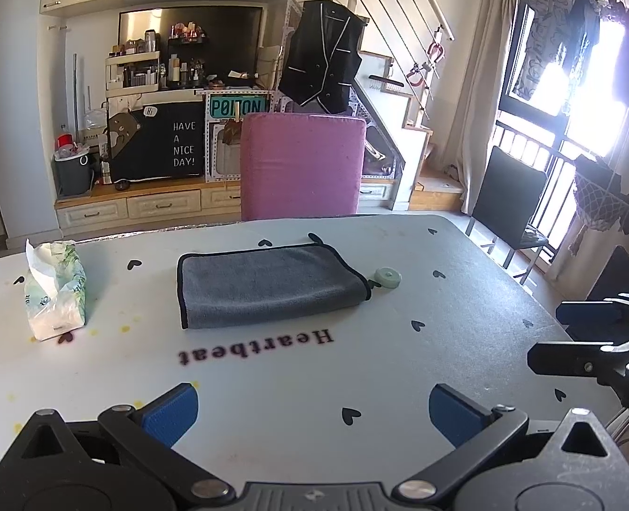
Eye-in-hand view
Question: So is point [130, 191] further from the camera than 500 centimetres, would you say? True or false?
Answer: False

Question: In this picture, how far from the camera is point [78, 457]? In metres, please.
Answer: The depth of point [78, 457] is 0.056 metres.

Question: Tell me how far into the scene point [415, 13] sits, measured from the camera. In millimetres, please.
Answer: Looking through the camera, point [415, 13] is about 1924 millimetres away.

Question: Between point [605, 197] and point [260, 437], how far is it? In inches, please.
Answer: A straight line from point [260, 437] to point [605, 197] would be 75.6 inches long.

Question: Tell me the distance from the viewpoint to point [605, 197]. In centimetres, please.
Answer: The z-distance from the camera to point [605, 197] is 133.2 centimetres.

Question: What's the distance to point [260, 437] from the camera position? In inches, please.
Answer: Point [260, 437] sits 14.1 inches from the camera.

